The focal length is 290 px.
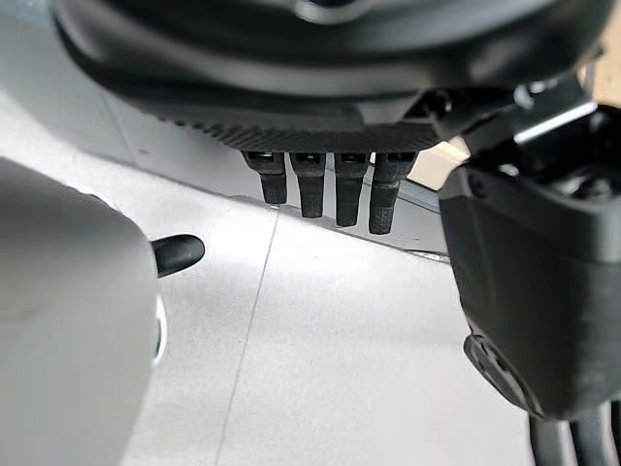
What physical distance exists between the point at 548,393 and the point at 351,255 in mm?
625

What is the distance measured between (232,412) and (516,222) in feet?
2.237

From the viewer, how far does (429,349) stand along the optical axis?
0.851 m

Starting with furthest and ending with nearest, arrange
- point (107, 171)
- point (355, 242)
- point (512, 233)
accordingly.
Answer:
point (355, 242)
point (107, 171)
point (512, 233)

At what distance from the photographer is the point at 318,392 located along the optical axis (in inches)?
27.28

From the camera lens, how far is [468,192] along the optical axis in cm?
6.9

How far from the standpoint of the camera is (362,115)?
0.062 metres

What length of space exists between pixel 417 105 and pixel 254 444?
0.746 meters

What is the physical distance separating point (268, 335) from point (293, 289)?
11.0 cm

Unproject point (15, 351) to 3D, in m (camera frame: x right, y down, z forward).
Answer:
(-0.131, 0.046, 0.122)

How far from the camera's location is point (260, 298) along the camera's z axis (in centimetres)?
62.3

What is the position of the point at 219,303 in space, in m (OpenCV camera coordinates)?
(-0.212, 0.122, 0.585)

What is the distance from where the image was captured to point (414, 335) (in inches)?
32.43

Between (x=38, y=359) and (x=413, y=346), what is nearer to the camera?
(x=38, y=359)

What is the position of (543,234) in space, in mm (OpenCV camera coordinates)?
(48, -2, 66)

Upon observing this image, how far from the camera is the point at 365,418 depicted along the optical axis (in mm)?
757

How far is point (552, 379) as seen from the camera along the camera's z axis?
3.55 inches

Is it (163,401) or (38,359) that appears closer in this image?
(38,359)

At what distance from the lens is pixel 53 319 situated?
135 mm

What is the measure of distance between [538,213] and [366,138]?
41mm

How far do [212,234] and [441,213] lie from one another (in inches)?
21.80

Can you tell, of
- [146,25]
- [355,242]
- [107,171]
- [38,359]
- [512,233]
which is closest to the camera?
[146,25]

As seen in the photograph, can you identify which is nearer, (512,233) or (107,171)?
(512,233)
